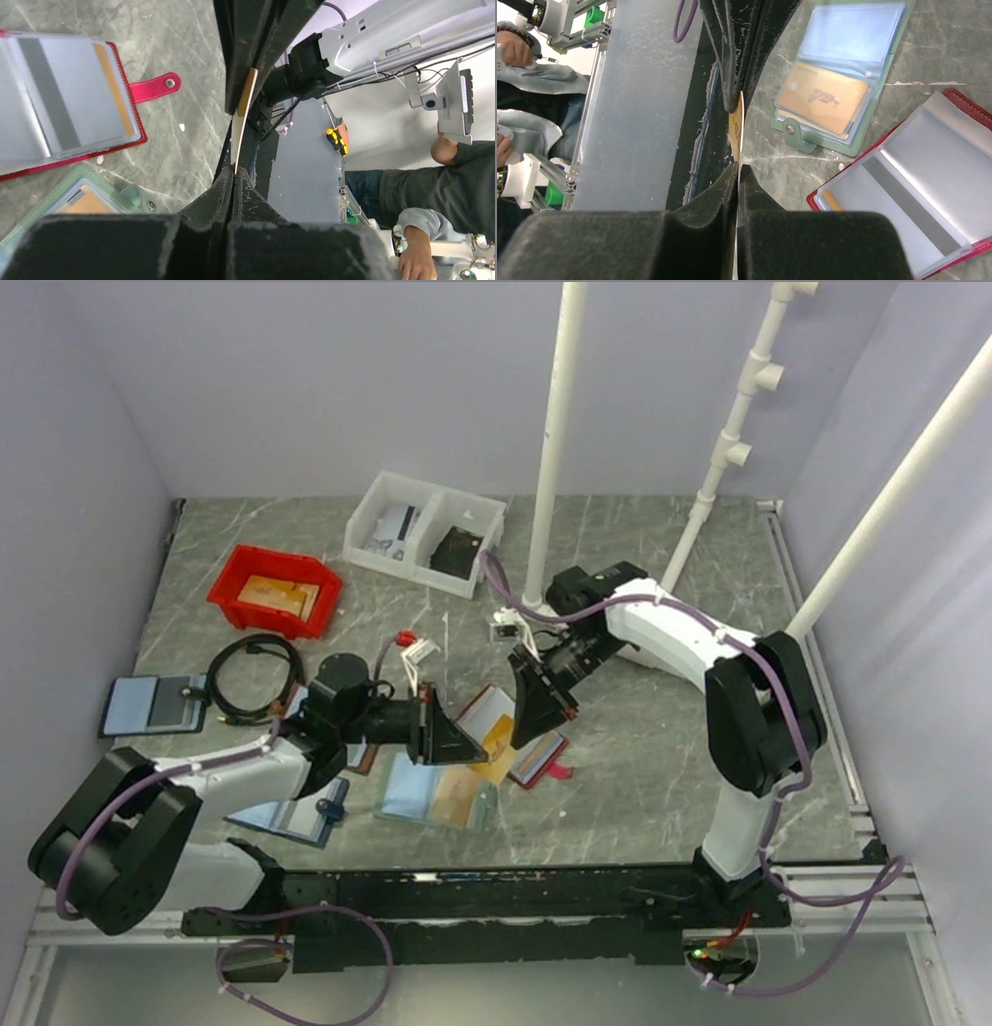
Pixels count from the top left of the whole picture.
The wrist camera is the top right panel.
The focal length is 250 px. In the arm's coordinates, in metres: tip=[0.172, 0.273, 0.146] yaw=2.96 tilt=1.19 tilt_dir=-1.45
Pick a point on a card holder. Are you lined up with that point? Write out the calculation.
Card holder: at (905, 192)
Spot straight below the gripper: (825, 180)
Offset right in the picture ≈ 0.070 m
Offset up in the picture ≈ -0.012 m
Picture right, in the arm's axes = (cos(yaw), sin(yaw)) = (cos(2.96), sin(2.96)) = (-0.984, 0.181)
Picture up, in the arm's axes = (-sin(yaw), cos(yaw)) = (-0.181, -0.984)
Move = offset right * picture right + offset up * picture up = 0.070 * (-0.984, 0.181) + (-0.012) * (-0.181, -0.984) = (-0.067, 0.024) m
New position = tip + move = (0.172, 0.273) + (-0.067, 0.024) = (0.105, 0.297) m
Length of the move = sqrt((-0.067)^2 + 0.024^2) = 0.071 m
Lined up (within 0.02 m)? 0.071 >= 0.02, so no
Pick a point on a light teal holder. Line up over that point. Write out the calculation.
Light teal holder: at (841, 75)
Spot straight below the gripper: (825, 180)
Offset right in the picture ≈ 0.027 m
Offset up in the picture ≈ 0.103 m
Picture right, in the arm's axes = (cos(yaw), sin(yaw)) = (cos(2.96), sin(2.96)) = (-0.984, 0.181)
Picture up, in the arm's axes = (-sin(yaw), cos(yaw)) = (-0.181, -0.984)
Move = offset right * picture right + offset up * picture up = 0.027 * (-0.984, 0.181) + 0.103 * (-0.181, -0.984) = (-0.045, -0.096) m
New position = tip + move = (0.172, 0.273) + (-0.045, -0.096) = (0.127, 0.177) m
Length of the move = sqrt((-0.045)^2 + (-0.096)^2) = 0.106 m
Lined up before moving (within 0.02 m)? 0.106 >= 0.02, so no
